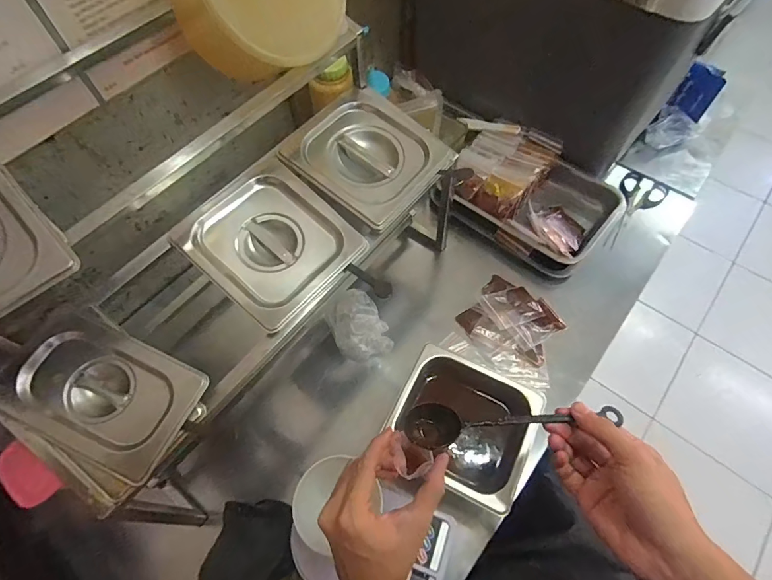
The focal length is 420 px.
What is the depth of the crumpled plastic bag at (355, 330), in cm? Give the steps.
Opposite edges: (344, 291), (380, 357)
True size ≈ 12.0 cm
Size in the image = √((380 − 344)² + (357 − 291)²) = 75 px
Depth = focal length × true size / size in the image = 420 × 12.0 / 75 = 67.2 cm
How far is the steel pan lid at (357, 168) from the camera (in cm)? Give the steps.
Opposite edges: (315, 115), (421, 197)
True size ≈ 17.8 cm
Size in the image = √((421 − 315)² + (197 − 115)²) = 134 px
Depth = focal length × true size / size in the image = 420 × 17.8 / 134 = 55.8 cm
